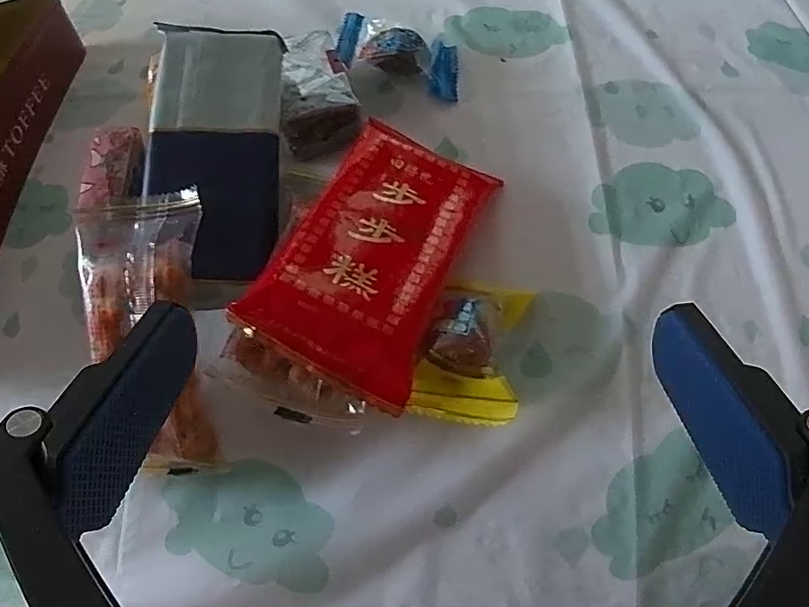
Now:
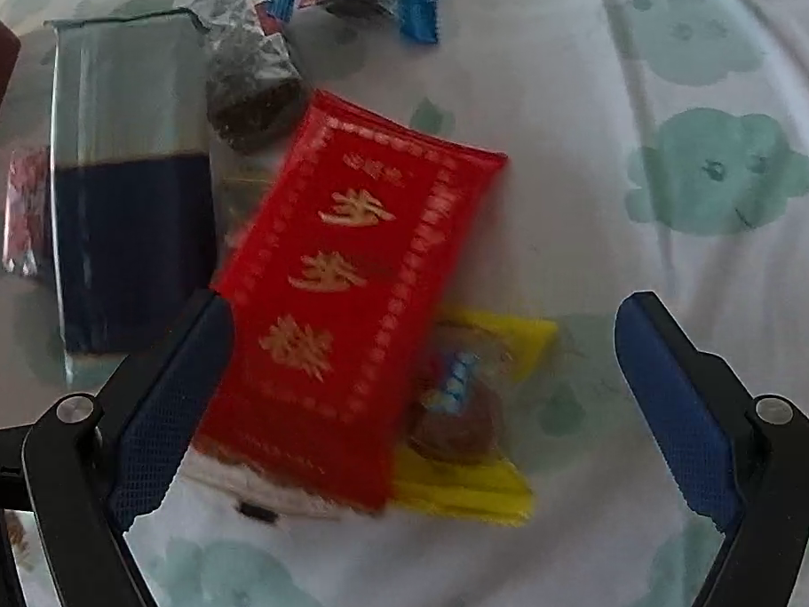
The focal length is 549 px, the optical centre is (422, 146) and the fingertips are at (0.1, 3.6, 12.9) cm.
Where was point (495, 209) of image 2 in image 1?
[493, 214]
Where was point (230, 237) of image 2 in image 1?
[297, 206]
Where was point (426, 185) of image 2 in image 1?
[449, 186]
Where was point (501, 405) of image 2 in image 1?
[495, 340]
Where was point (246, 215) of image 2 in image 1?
[306, 197]
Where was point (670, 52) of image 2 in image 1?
[628, 124]
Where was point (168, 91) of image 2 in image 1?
[256, 90]
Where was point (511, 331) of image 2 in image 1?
[502, 294]
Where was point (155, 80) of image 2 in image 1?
[247, 79]
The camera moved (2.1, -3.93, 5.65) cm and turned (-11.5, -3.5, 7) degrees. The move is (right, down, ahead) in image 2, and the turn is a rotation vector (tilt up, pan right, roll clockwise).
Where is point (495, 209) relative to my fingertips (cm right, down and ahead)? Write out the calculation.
Match in image 1: (493, 214)
Lens distortion: small
Corrected for the turn = (493, 214) rotated by (11.5, 3.5, -7) degrees = (528, 92)
Shift in y = 92 − 209 = -117 px
Pixels from centre = 92 − 146 = -54 px
Depth = (focal length × move down − pixels from centre × move ahead) / shift = (549 × (-3.93) − (-54) × 5.65) / (-117) = (-2157.57 − (-305.1)) / (-117) = -1852.47 / (-117) = 15.8 cm
Right of the camera = (x − centre x) × depth / focal length = (495 − 422) × 15.8 / 549 = 2.1 cm
Down from the camera = (y − centre y) × depth / focal length = (209 − 146) × 15.8 / 549 = 1.8 cm
From the fingertips = (right, down, depth) − fingertips = (2.1, 1.8, 15.8) − (0.1, 3.6, 12.9) = (2.0, -1.8, 2.9) cm
Between the fingers? no
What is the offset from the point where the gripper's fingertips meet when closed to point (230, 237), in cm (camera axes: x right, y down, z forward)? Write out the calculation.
Match in image 1: (297, 206)
Lens distortion: small
Corrected for the turn = (297, 206) rotated by (11.5, 3.5, -7) degrees = (334, 108)
Shift in y = 108 − 237 = -129 px
Pixels from centre = 108 − 146 = -38 px
Depth = (focal length × move down − pixels from centre × move ahead) / shift = (549 × (-3.93) − (-38) × 5.65) / (-129) = (-2157.57 − (-214.7)) / (-129) = -1942.87 / (-129) = 15.1 cm
Right of the camera ≈ -5.5 cm
Down from the camera ≈ 2.6 cm
From the fingertips = (right, down, depth) − fingertips = (-5.5, 2.6, 15.1) − (0.1, 3.6, 12.9) = (-5.6, -1.0, 2.2) cm
Between the fingers? no
